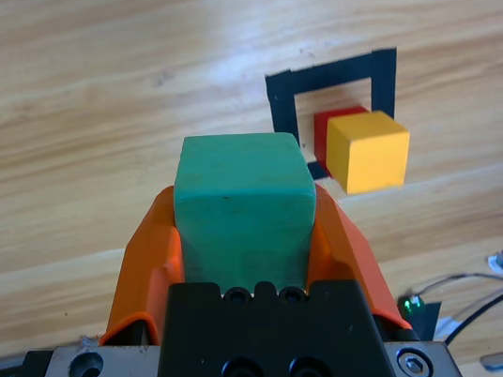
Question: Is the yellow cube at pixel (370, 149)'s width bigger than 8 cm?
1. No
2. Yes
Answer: 1

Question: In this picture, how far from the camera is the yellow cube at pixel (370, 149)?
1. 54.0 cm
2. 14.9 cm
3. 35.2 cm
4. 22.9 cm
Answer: 4

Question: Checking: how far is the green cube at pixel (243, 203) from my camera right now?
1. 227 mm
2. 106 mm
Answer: 2

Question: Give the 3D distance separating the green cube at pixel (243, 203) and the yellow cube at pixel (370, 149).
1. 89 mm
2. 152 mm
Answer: 2

